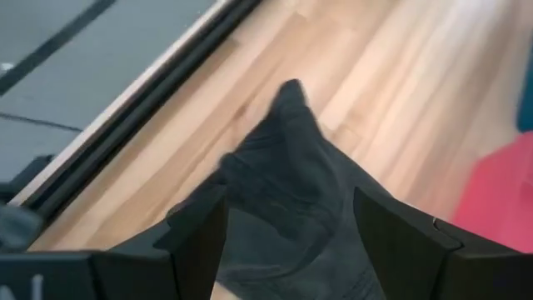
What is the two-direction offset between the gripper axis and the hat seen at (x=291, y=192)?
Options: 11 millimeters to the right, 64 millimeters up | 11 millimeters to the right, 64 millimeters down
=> 11 millimeters to the right, 64 millimeters down
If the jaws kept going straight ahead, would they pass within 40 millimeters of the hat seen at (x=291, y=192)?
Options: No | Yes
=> No
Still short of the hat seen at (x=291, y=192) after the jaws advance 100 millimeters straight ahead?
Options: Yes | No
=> Yes
